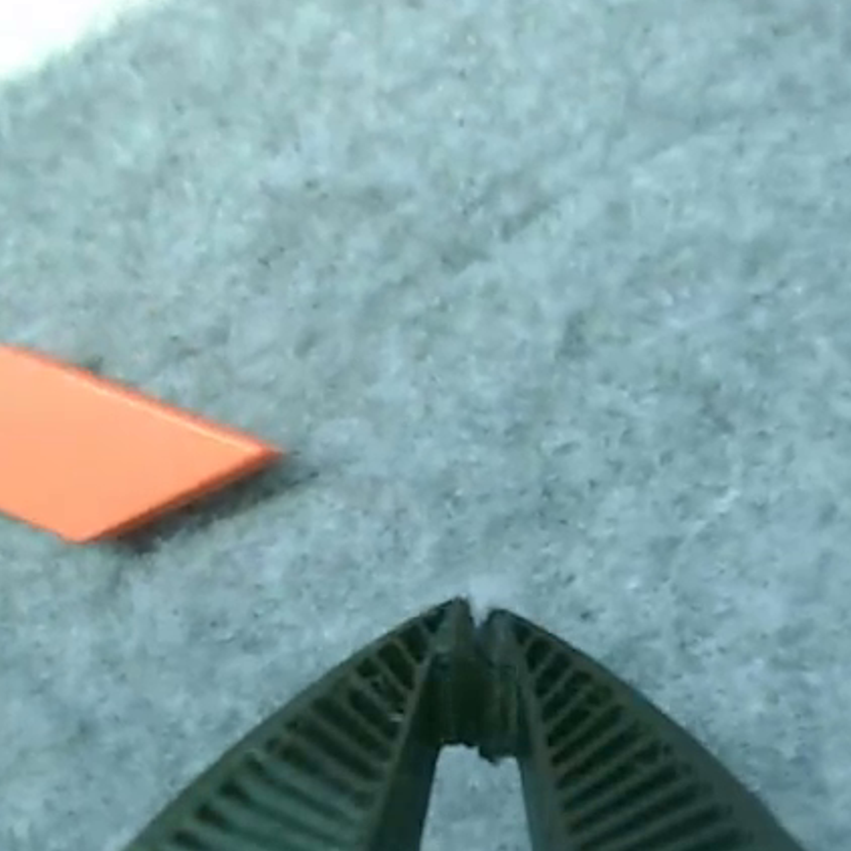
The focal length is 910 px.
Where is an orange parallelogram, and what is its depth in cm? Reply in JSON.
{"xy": [63, 438], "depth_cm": 14.4}
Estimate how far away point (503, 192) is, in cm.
14.3
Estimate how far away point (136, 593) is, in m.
0.152
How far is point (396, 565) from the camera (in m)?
0.147
